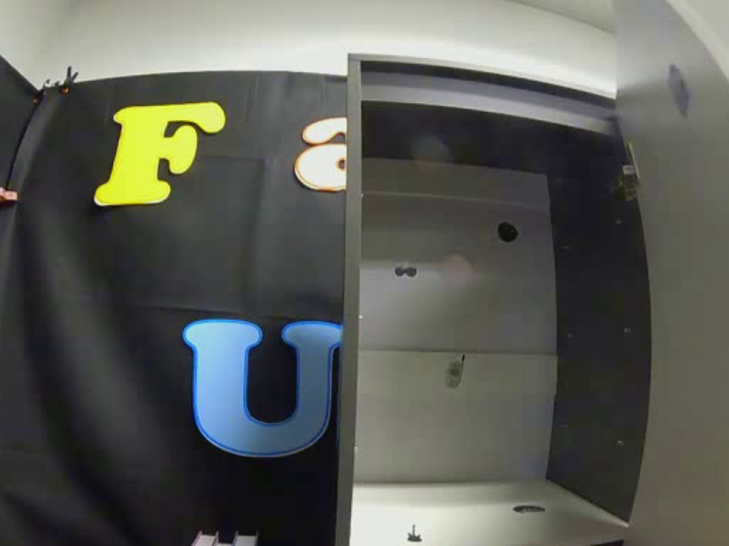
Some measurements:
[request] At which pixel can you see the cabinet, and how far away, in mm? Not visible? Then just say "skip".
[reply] (467, 406), 707 mm
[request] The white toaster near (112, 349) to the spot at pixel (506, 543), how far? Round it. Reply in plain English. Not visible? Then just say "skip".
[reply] skip
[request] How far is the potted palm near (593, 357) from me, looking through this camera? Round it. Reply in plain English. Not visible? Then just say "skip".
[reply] skip
